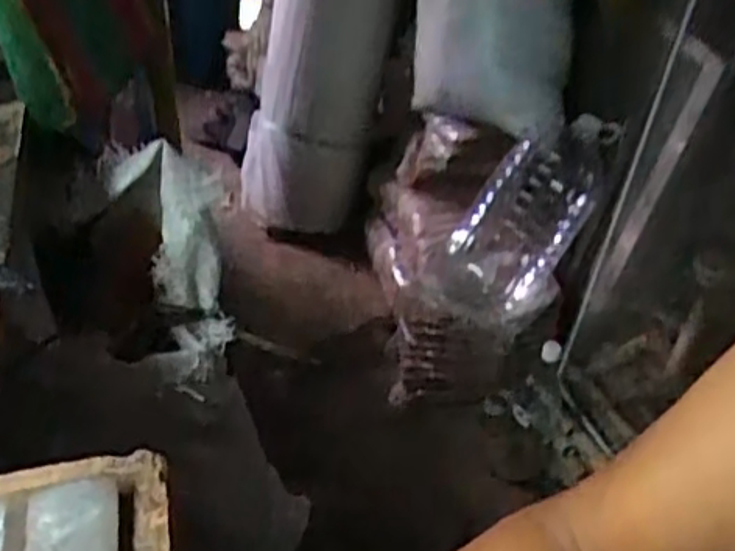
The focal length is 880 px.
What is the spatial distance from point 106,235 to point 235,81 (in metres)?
1.78

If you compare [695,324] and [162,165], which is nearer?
[162,165]

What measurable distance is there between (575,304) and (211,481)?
0.83 meters

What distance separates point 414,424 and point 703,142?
72.2 centimetres

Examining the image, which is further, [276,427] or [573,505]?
[276,427]

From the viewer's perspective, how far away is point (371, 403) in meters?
1.62

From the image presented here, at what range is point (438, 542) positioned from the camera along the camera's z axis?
1.57 meters

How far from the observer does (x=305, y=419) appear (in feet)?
5.11

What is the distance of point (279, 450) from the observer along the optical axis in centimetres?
152.5

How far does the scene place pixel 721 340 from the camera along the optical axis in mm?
1723

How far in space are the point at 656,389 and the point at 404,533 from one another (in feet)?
1.85

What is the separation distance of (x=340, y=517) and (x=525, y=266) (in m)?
0.57

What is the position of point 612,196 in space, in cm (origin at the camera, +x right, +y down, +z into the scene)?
(44.5, -14.3, 158.8)

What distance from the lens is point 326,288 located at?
7.088 feet

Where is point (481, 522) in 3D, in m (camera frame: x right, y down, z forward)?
(0.209, 0.450, 1.603)

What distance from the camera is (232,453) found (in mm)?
1157

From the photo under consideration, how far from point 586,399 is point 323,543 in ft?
1.83

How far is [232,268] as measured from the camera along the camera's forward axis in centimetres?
213.2

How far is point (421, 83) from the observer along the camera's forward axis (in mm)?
1840

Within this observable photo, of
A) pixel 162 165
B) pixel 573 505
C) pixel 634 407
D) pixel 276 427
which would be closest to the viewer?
pixel 573 505

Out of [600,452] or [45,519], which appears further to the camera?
[600,452]

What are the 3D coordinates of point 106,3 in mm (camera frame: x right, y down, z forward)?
(-286, -298, 973)

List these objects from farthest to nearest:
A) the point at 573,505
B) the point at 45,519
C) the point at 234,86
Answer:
the point at 234,86 → the point at 45,519 → the point at 573,505
